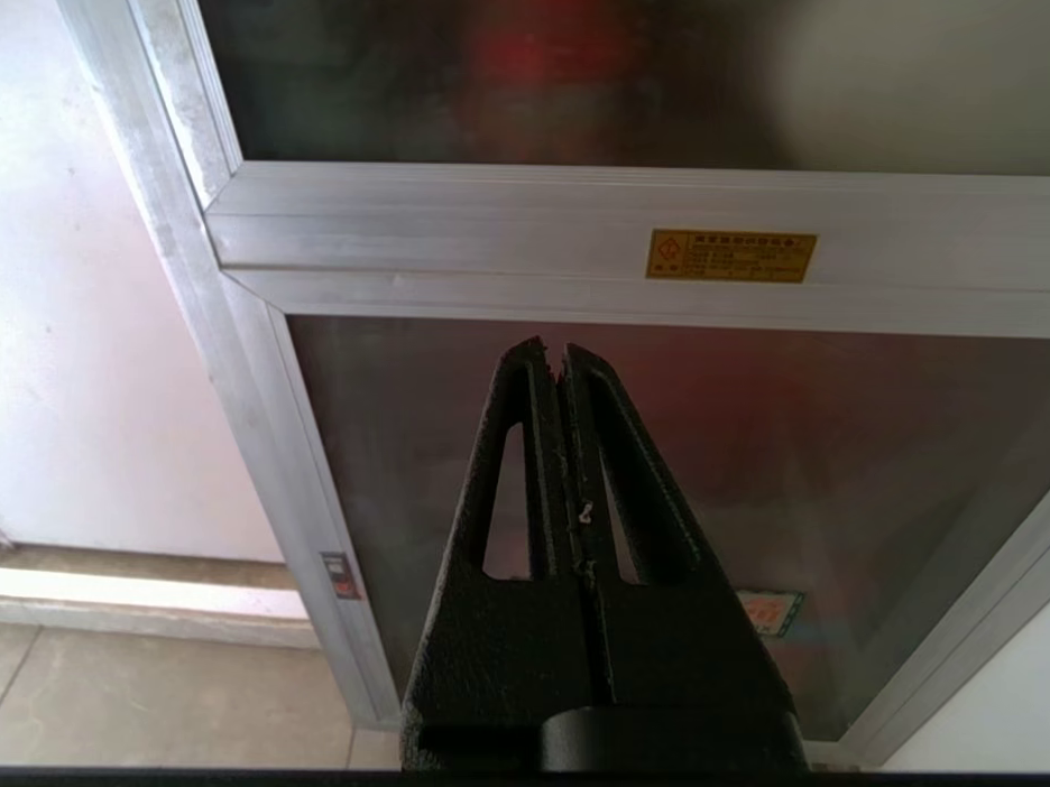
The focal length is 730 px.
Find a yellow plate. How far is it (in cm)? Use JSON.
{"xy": [731, 255], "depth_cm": 39.4}
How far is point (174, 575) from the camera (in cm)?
113.7
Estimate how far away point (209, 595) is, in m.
1.16
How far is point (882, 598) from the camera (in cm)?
62.8
